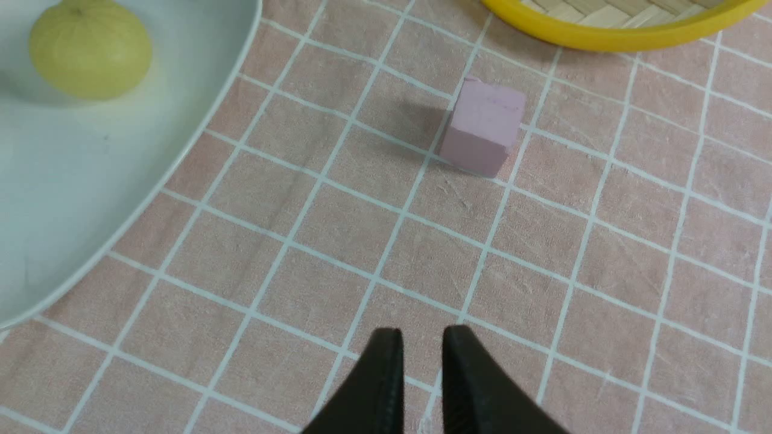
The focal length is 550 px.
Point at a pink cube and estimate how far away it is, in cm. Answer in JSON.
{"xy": [480, 134], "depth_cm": 27.5}
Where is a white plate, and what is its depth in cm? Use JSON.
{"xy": [92, 155], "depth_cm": 28.2}
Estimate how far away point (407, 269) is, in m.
0.282
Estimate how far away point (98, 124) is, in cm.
28.9
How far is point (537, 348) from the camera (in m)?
0.274
